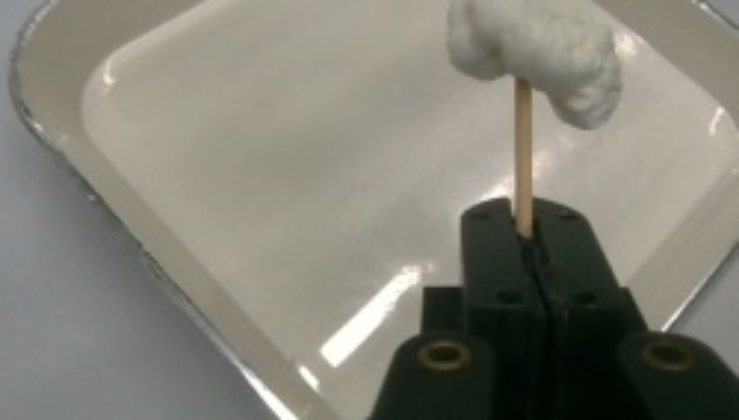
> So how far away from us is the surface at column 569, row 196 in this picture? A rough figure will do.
157 millimeters.
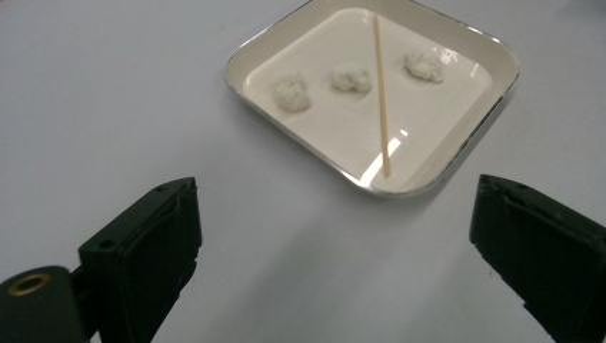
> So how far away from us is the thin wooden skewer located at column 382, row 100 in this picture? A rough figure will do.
202 millimeters.
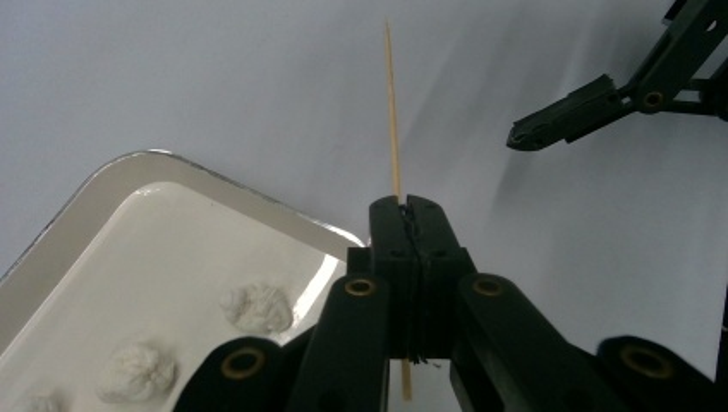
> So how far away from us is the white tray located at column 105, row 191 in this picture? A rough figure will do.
174 millimeters.
